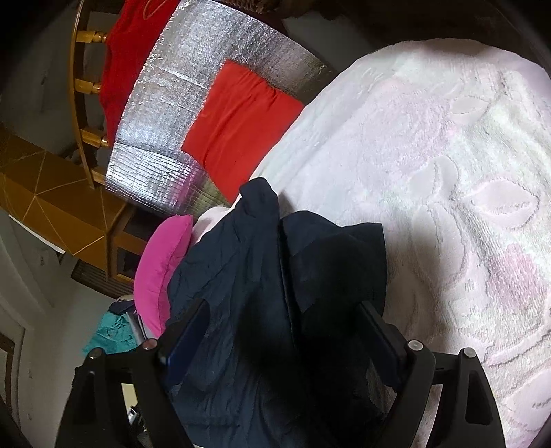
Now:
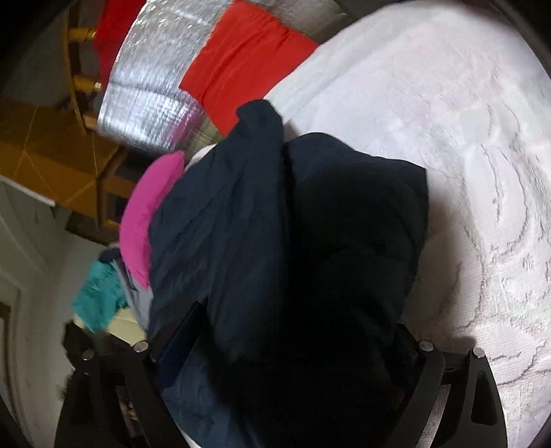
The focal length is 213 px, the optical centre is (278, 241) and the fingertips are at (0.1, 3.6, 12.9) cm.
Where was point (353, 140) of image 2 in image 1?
[331, 210]
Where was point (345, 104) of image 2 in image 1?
[326, 176]
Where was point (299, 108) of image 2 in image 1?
[290, 179]
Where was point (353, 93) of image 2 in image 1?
[331, 165]
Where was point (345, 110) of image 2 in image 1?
[325, 181]
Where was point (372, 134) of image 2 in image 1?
[345, 205]
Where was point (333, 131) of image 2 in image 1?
[316, 202]
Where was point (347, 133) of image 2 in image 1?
[327, 203]
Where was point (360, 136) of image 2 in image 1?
[336, 207]
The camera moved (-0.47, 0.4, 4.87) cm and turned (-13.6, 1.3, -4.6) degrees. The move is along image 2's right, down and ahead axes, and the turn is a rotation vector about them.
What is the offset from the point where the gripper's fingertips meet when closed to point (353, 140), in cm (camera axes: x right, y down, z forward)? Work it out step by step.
In image 1: (331, 210)
Lens distortion: too large to triangulate
Depth ≈ 13.7 cm
Right of the camera ≈ 5.5 cm
Down from the camera ≈ -7.5 cm
From the fingertips = (right, down, depth) - fingertips = (5.5, -7.5, 13.7) - (0.1, 3.6, 12.9) = (5.4, -11.1, 0.8) cm
Between the fingers? no
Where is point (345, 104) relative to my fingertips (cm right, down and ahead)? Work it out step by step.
In image 1: (326, 176)
Lens distortion: too large to triangulate
Depth ≈ 15.3 cm
Right of the camera ≈ 6.0 cm
Down from the camera ≈ -12.1 cm
From the fingertips = (right, down, depth) - fingertips = (6.0, -12.1, 15.3) - (0.1, 3.6, 12.9) = (5.9, -15.7, 2.4) cm
Between the fingers? no
